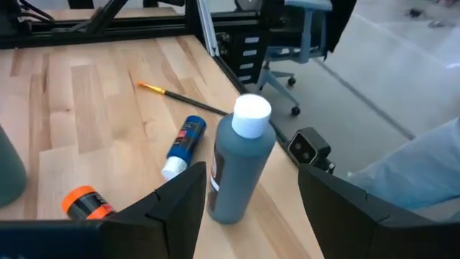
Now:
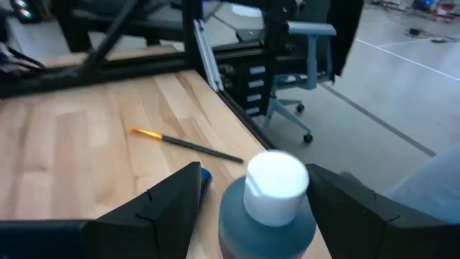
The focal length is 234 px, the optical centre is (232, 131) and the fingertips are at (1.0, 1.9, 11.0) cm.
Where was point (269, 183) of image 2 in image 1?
[247, 111]
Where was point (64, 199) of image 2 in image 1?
[87, 134]
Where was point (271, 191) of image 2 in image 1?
[248, 115]
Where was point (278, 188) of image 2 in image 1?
[252, 114]
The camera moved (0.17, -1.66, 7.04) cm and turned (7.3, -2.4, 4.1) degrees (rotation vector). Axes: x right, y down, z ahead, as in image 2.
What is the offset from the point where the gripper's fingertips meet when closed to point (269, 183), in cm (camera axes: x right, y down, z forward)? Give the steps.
In image 1: (247, 111)
Lens distortion: small
Corrected for the turn = (247, 111) rotated by (-7.3, 2.4, -4.1) degrees = (256, 139)
Shift in y = 139 - 183 = -44 px
Pixels from centre = 139 - 131 = 8 px
Depth = (focal length * move down - pixels from centre * move ahead) / shift = (234 * (-1.66) - 8 * 7.04) / (-44) = (-388.44 - 56.32) / (-44) = -444.76 / (-44) = 10.1 cm
Right of the camera = (x - centre x) * depth / focal length = (269 - 232) * 10.1 / 234 = 1.6 cm
Down from the camera = (y - centre y) * depth / focal length = (183 - 131) * 10.1 / 234 = 2.2 cm
Offset = (right, down, depth) - fingertips = (1.6, 2.2, 10.1) - (1.0, 1.9, 11.0) = (0.6, 0.3, -0.9) cm
Is that point where the fingertips would close? yes
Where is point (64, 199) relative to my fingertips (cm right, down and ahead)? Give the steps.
In image 1: (87, 134)
Lens distortion: small
Corrected for the turn = (87, 134) rotated by (-7.3, 2.4, -4.1) degrees = (100, 174)
Shift in x = 100 - 64 = 36 px
Pixels from centre = 100 - 232 = -132 px
Depth = (focal length * move right - pixels from centre * move ahead) / shift = (234 * 0.17 - (-132) * 7.04) / 36 = (39.78 - (-929.28)) / 36 = 969.06 / 36 = 26.9 cm
Right of the camera ~ -19.6 cm
Down from the camera ~ 7.9 cm
Offset = (right, down, depth) - fingertips = (-19.6, 7.9, 26.9) - (1.0, 1.9, 11.0) = (-20.6, 6.0, 15.9) cm
Is that point where the fingertips would close? no
